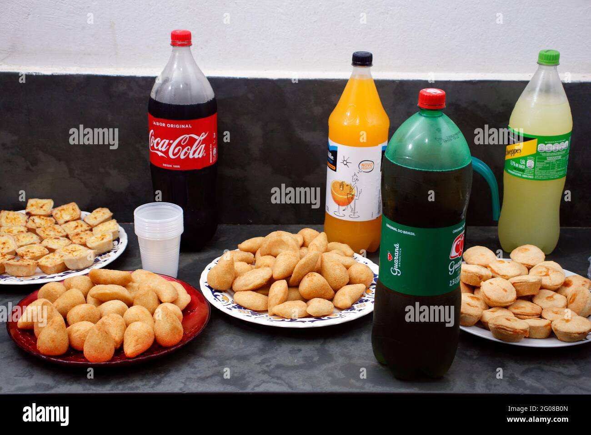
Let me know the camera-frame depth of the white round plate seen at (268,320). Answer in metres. 1.433 m.
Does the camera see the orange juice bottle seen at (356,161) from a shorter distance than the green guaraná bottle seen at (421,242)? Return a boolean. False
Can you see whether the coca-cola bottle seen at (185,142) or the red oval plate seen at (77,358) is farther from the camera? The coca-cola bottle.
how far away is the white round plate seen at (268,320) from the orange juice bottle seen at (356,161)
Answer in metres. 0.294 m.
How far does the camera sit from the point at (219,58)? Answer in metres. 1.707 m.
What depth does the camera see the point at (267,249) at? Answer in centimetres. 156.8 cm.
